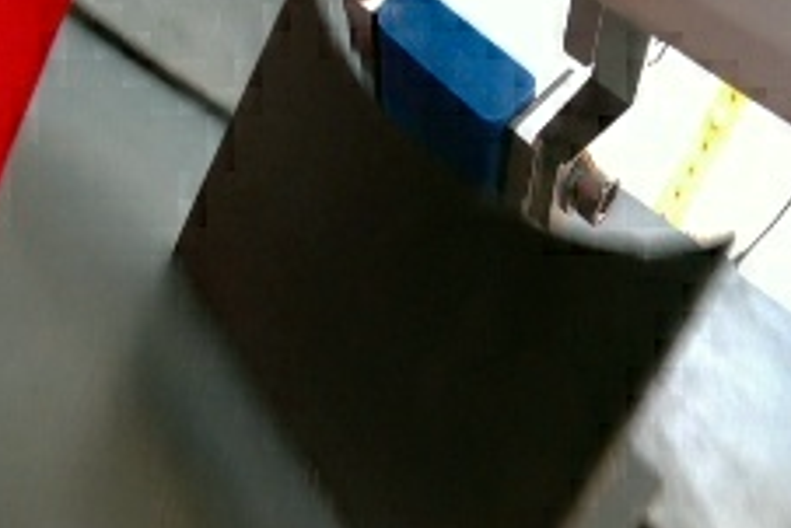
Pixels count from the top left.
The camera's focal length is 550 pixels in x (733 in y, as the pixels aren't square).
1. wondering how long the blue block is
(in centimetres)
around 3.4 centimetres
